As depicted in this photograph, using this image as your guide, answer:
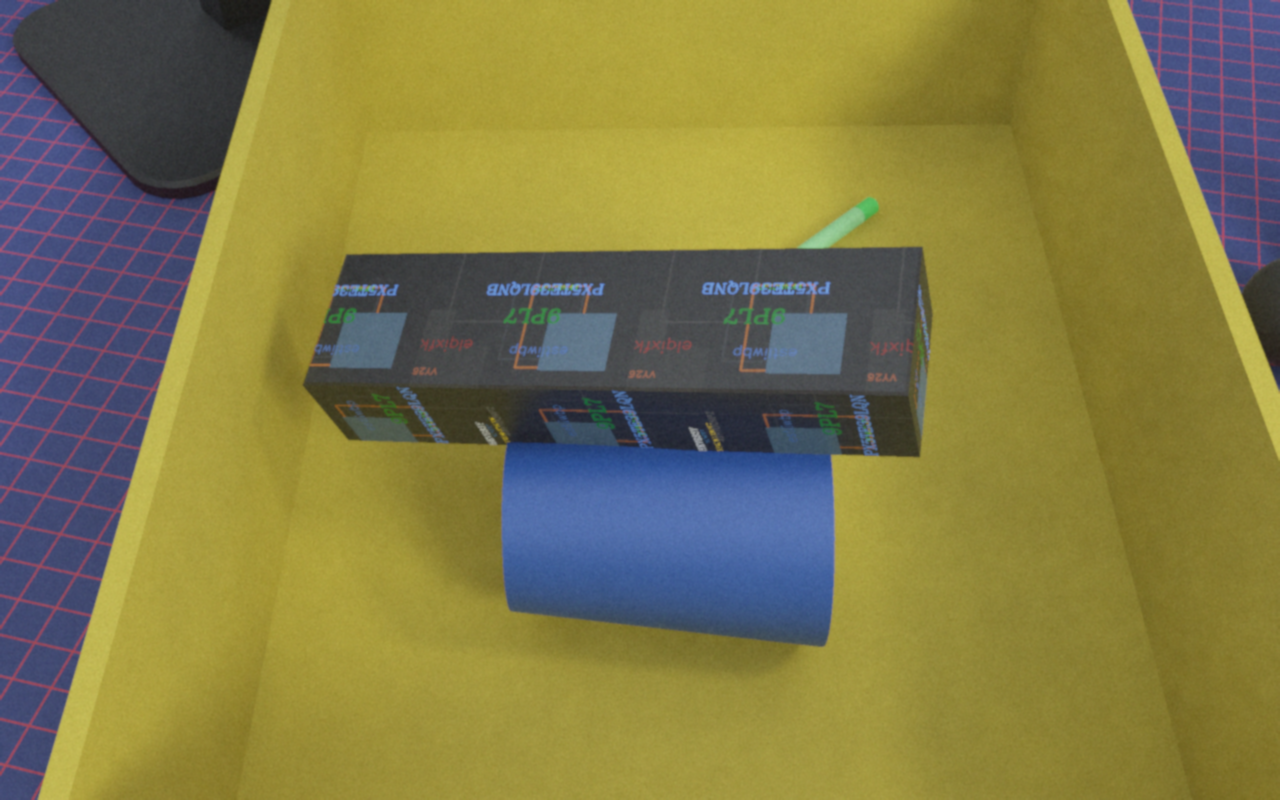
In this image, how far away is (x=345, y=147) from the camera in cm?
61.0

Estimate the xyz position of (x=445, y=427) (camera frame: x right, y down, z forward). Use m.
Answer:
(-0.060, 0.008, 0.451)

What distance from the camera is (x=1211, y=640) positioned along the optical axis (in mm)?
423

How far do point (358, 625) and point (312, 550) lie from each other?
36 mm

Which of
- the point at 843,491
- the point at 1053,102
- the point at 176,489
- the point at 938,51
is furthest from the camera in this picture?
the point at 938,51

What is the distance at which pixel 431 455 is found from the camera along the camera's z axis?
0.53 m

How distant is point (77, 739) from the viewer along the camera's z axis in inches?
12.89

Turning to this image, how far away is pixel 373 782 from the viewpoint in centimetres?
44.7

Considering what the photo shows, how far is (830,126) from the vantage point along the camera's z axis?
65.6 cm

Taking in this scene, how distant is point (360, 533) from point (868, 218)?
24.9cm

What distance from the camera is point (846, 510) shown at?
1.683 feet

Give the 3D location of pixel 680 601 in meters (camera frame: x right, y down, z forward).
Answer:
(0.012, 0.060, 0.436)

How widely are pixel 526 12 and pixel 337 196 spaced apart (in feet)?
0.36

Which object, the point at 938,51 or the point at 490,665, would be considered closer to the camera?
the point at 490,665

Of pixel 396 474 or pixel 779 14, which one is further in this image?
pixel 779 14

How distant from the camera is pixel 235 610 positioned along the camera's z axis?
0.45 m

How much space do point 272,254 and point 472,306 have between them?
3.57 inches
